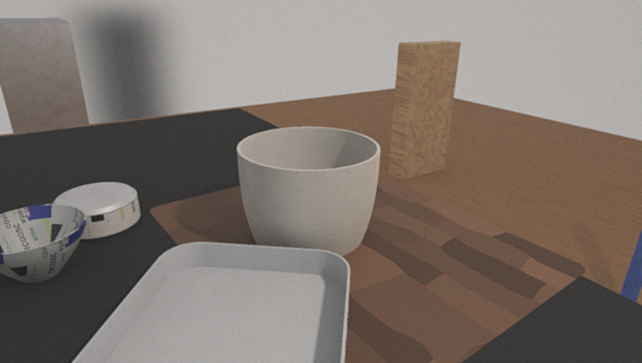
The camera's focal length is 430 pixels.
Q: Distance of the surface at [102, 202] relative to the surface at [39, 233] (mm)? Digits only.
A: 64
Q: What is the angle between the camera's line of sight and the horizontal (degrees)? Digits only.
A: 22
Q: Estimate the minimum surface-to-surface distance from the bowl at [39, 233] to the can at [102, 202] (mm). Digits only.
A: 13
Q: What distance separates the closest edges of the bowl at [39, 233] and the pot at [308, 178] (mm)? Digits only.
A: 143
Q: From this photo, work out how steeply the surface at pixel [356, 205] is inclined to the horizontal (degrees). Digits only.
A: 86
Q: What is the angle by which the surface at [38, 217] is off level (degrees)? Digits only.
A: 65
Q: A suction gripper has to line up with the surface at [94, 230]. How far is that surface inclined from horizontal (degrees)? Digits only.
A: 90
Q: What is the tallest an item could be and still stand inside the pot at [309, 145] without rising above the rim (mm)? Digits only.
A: 98
